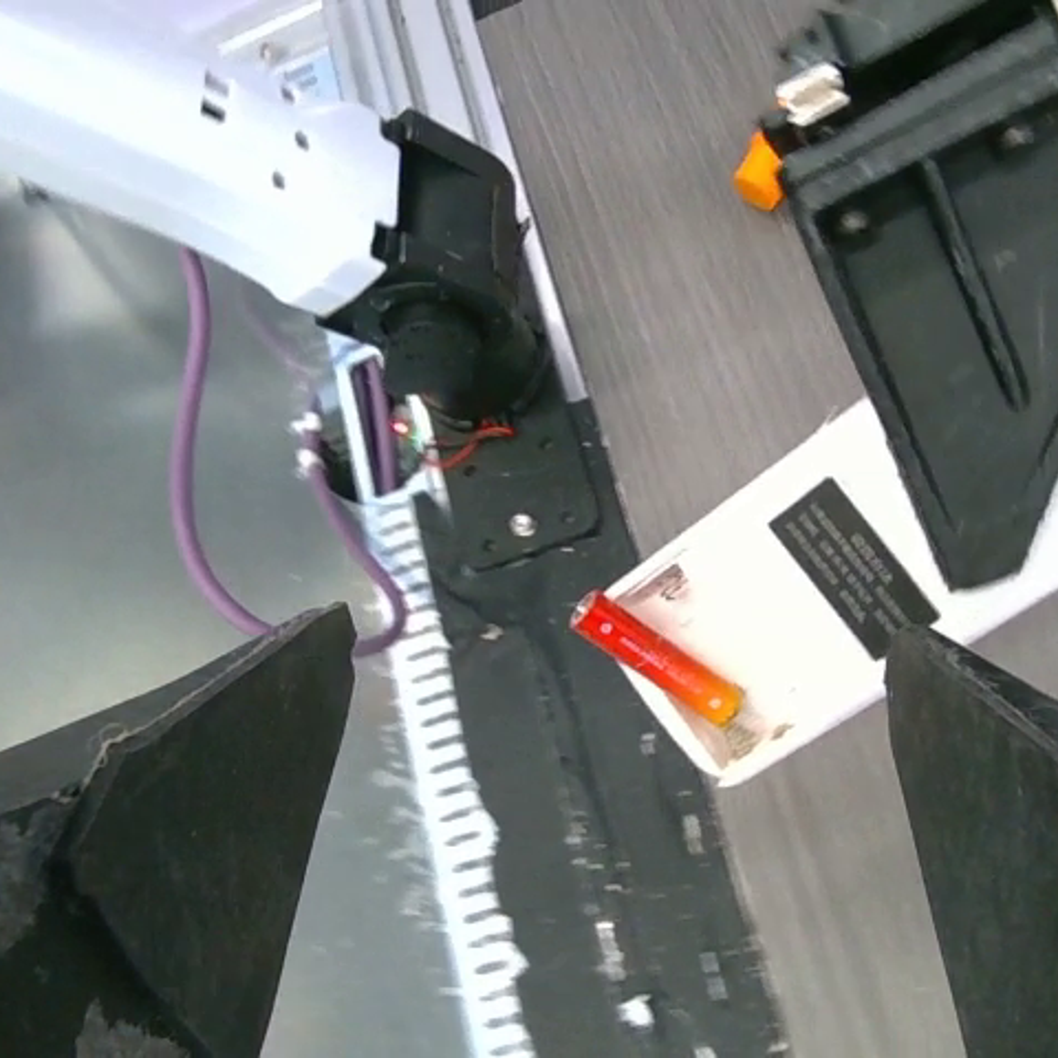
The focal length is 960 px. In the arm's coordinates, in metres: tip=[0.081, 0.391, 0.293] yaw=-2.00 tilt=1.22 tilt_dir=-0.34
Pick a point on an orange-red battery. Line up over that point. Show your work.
Orange-red battery: pixel (605, 622)
Spot straight below the gripper: (690, 705)
Offset right in the image ≈ -0.016 m
Offset up in the image ≈ 0.016 m
Image right, in the arm's axes = (cos(yaw), sin(yaw)) = (cos(-2.00), sin(-2.00)) = (-0.416, -0.909)
Image up, in the arm's axes = (-sin(yaw), cos(yaw)) = (0.909, -0.416)
Move = offset right · image right + offset up · image up = -0.016 · (-0.416, -0.909) + 0.016 · (0.909, -0.416) = (0.021, 0.008) m
New position = tip + move = (0.081, 0.391) + (0.021, 0.008) = (0.102, 0.399) m
Distance to move = √(0.021² + 0.008²) = 0.022 m
Lined up before moving (within 0.02 m)? 0.022 ≥ 0.02, so no
